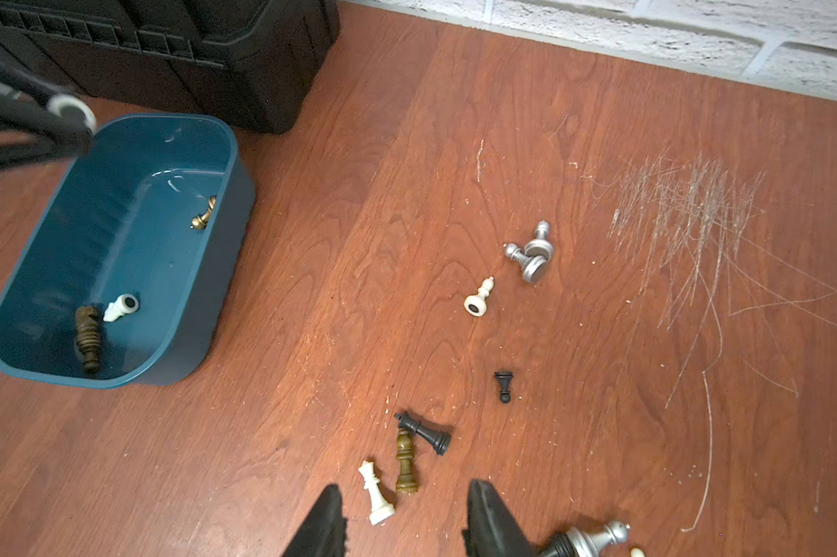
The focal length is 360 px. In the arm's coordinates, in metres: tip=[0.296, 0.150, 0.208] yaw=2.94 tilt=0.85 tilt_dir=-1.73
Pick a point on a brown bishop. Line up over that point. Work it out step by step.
Brown bishop: pixel (406, 464)
Going straight down, the gripper lands at: (426, 474)
Offset right in the picture ≈ -0.016 m
Offset up in the picture ≈ 0.007 m
Picture right, in the arm's axes = (cos(yaw), sin(yaw)) = (cos(2.94), sin(2.94)) = (-0.980, 0.200)
Picture up, in the arm's axes = (-sin(yaw), cos(yaw)) = (-0.200, -0.980)
Move = offset right × picture right + offset up × picture up = -0.016 × (-0.980, 0.200) + 0.007 × (-0.200, -0.980) = (0.014, -0.010) m
Target = tip + move = (0.296, 0.150) + (0.014, -0.010) = (0.310, 0.140) m
Length of the move = √(0.014² + (-0.010)²) = 0.017 m
Lined up already (within 0.02 m)? 0.017 < 0.02, so yes
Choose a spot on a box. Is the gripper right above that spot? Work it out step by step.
Box: pixel (114, 238)
Going straight down, the gripper lands at: (426, 474)
Offset right in the picture ≈ -0.322 m
Offset up in the picture ≈ 0.206 m
Picture right, in the arm's axes = (cos(yaw), sin(yaw)) = (cos(2.94), sin(2.94)) = (-0.980, 0.200)
Picture up, in the arm's axes = (-sin(yaw), cos(yaw)) = (-0.200, -0.980)
Move = offset right × picture right + offset up × picture up = -0.322 × (-0.980, 0.200) + 0.206 × (-0.200, -0.980) = (0.274, -0.266) m
Target = tip + move = (0.296, 0.150) + (0.274, -0.266) = (0.570, -0.116) m
Length of the move = √(0.274² + (-0.266)²) = 0.382 m
Lined up (within 0.02 m)? 0.382 ≥ 0.02, so no
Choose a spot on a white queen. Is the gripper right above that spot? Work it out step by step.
White queen: pixel (377, 493)
Going straight down, the gripper lands at: (426, 474)
Offset right in the picture ≈ -0.037 m
Offset up in the picture ≈ -0.013 m
Picture right, in the arm's axes = (cos(yaw), sin(yaw)) = (cos(2.94), sin(2.94)) = (-0.980, 0.200)
Picture up, in the arm's axes = (-sin(yaw), cos(yaw)) = (-0.200, -0.980)
Move = offset right × picture right + offset up × picture up = -0.037 × (-0.980, 0.200) + (-0.013) × (-0.200, -0.980) = (0.039, 0.005) m
Target = tip + move = (0.296, 0.150) + (0.039, 0.005) = (0.335, 0.155) m
Length of the move = √(0.039² + 0.005²) = 0.039 m
Lined up (within 0.02 m)? 0.039 ≥ 0.02, so no
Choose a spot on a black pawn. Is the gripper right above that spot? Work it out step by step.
Black pawn: pixel (504, 384)
Going straight down, the gripper lands at: (426, 474)
Offset right in the picture ≈ 0.065 m
Offset up in the picture ≈ 0.063 m
Picture right, in the arm's axes = (cos(yaw), sin(yaw)) = (cos(2.94), sin(2.94)) = (-0.980, 0.200)
Picture up, in the arm's axes = (-sin(yaw), cos(yaw)) = (-0.200, -0.980)
Move = offset right × picture right + offset up × picture up = 0.065 × (-0.980, 0.200) + 0.063 × (-0.200, -0.980) = (-0.076, -0.049) m
Target = tip + move = (0.296, 0.150) + (-0.076, -0.049) = (0.220, 0.101) m
Length of the move = √((-0.076)² + (-0.049)²) = 0.090 m
Lined up (within 0.02 m)? 0.090 ≥ 0.02, so no
